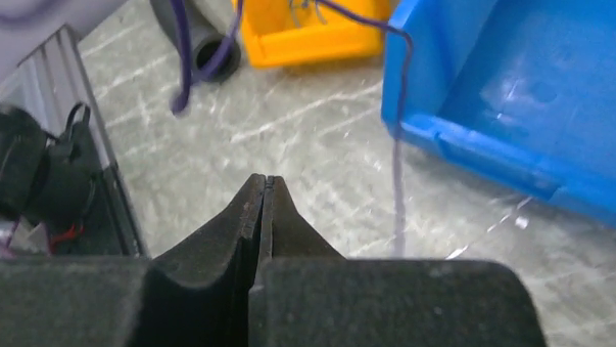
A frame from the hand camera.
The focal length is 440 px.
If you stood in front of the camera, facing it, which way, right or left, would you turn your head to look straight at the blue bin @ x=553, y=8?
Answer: left
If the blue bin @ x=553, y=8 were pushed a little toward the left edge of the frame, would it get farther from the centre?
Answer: no
